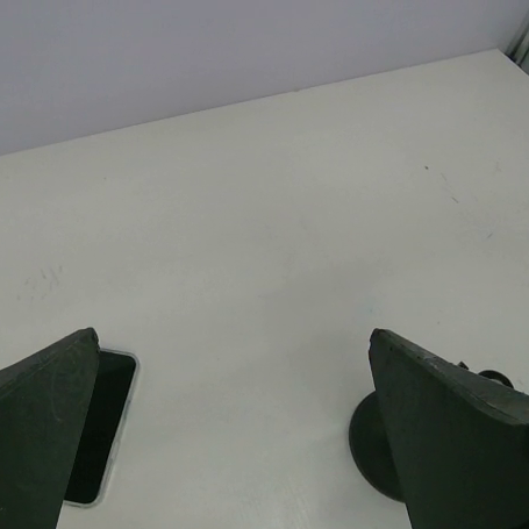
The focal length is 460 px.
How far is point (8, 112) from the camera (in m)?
0.60
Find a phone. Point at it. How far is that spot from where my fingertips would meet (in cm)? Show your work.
Where the fingertips would meet: pixel (233, 339), depth ≈ 14.9 cm
Phone: pixel (118, 366), depth ≈ 47.4 cm
Forward = object depth - fingertip depth = 47.4 - 14.9 = 32.5 cm
Right of the fingertips ≈ -12.4 cm
Down from the fingertips ≈ 6.6 cm
Straight-line distance = √(forward² + right² + down²) = √(32.5² + (-12.4)² + 6.6²) = 35.4 cm
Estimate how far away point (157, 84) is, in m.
0.64
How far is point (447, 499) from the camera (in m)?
0.10
